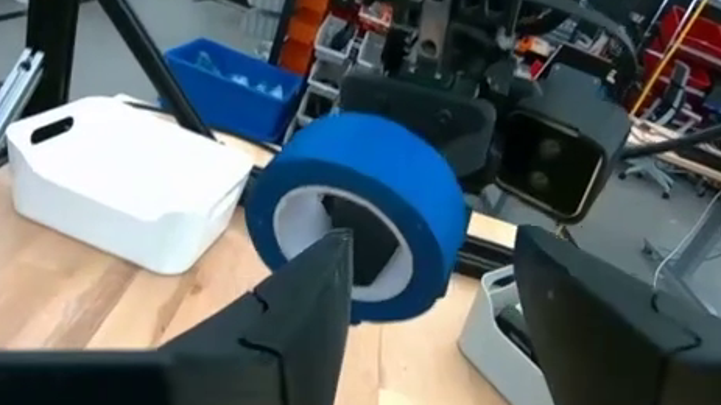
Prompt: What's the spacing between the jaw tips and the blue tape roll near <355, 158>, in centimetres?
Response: 3.4

